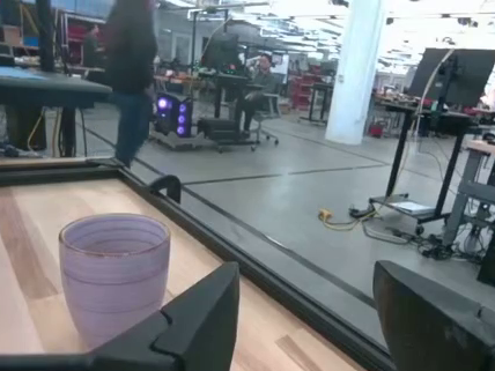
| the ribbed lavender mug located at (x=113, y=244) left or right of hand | left |
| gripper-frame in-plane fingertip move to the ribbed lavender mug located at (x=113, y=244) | left: 156 mm, then down: 95 mm |
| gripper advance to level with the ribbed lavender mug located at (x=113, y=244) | 217 mm |
